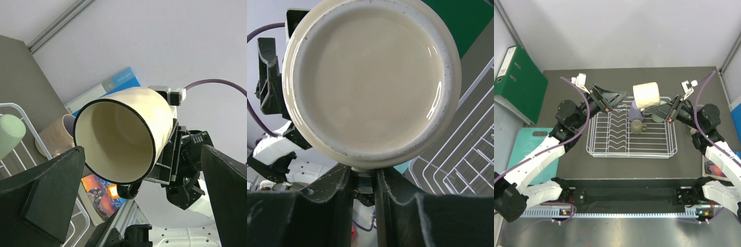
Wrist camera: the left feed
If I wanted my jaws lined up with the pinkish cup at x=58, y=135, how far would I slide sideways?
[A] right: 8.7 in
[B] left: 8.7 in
B

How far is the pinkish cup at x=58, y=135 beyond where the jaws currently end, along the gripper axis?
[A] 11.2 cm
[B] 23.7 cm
B

